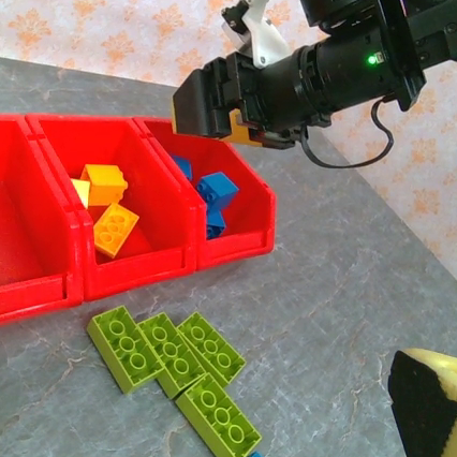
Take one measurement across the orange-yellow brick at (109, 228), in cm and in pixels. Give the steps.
True size ≈ 3.3 cm
Edge pixels: (97, 220), (125, 238)
Size in the image = √((125 - 97)² + (238 - 220)²) = 33 px
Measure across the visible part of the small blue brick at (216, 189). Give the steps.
True size ≈ 4.1 cm
Edge pixels: (210, 175), (225, 207)
Size in the image = √((225 - 210)² + (207 - 175)²) = 35 px
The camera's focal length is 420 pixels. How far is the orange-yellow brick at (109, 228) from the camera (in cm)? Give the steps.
Distance = focal length · true size / size in the image = 420 · 3.3 / 33 = 42.0 cm
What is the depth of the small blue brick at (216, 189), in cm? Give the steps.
Distance = focal length · true size / size in the image = 420 · 4.1 / 35 = 49.2 cm
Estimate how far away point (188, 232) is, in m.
0.403
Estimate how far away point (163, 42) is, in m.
0.718
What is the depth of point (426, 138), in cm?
77.5
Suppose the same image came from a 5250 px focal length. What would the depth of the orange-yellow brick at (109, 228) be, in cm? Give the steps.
Distance = focal length · true size / size in the image = 5250 · 3.3 / 33 = 525.0 cm
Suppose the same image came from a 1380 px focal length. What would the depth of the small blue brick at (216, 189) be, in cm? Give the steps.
Distance = focal length · true size / size in the image = 1380 · 4.1 / 35 = 161.7 cm
